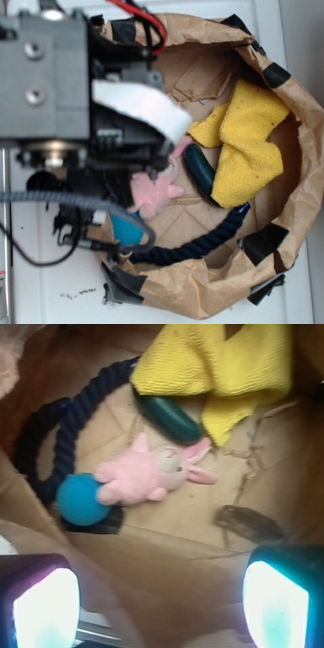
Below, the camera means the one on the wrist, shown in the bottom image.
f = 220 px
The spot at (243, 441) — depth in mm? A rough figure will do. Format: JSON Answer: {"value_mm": 208}
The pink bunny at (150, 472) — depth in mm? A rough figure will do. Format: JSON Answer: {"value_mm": 169}
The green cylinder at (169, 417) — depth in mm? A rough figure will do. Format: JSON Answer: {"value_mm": 180}
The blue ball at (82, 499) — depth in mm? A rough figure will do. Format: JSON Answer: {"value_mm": 163}
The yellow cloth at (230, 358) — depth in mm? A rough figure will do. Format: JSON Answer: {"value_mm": 151}
